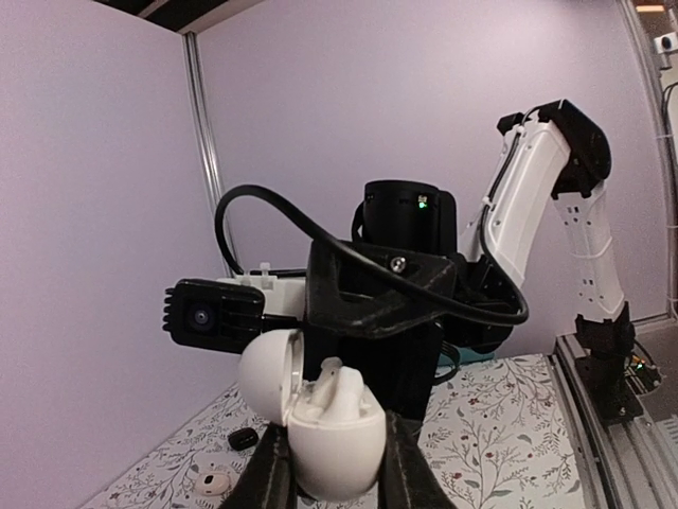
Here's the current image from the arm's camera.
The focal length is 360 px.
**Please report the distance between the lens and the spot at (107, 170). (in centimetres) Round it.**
59 centimetres

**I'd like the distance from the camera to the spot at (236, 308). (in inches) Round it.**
7 inches

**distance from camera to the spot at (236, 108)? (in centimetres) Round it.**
83 centimetres

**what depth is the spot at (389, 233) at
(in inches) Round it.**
9 inches

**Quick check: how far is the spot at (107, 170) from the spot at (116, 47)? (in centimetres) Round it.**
29 centimetres

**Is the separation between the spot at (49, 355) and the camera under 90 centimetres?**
yes

